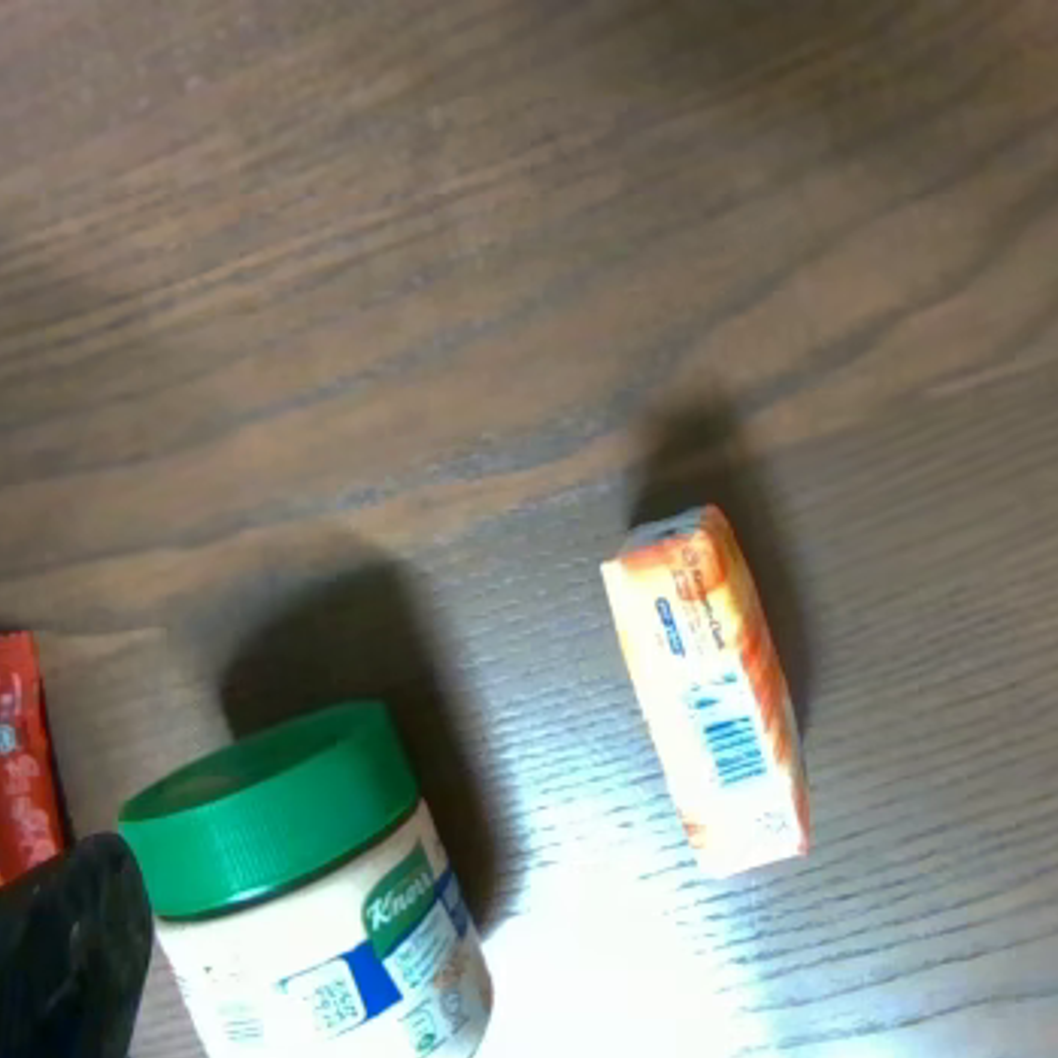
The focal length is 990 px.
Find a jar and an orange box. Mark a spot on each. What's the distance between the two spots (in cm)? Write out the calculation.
Jar: at (313, 923), depth ≈ 20.8 cm
Orange box: at (710, 686), depth ≈ 20.6 cm
Gap in the image plane ≈ 9.8 cm
Depth gap = 20.8 - 20.6 = 0.2 cm
Total distance = √(gap in the image plane² + depth gap²) = √(9.8² + 0.2²) = 9.8 cm
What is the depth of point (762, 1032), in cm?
27.3
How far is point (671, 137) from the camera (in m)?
0.244
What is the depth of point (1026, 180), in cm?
24.0
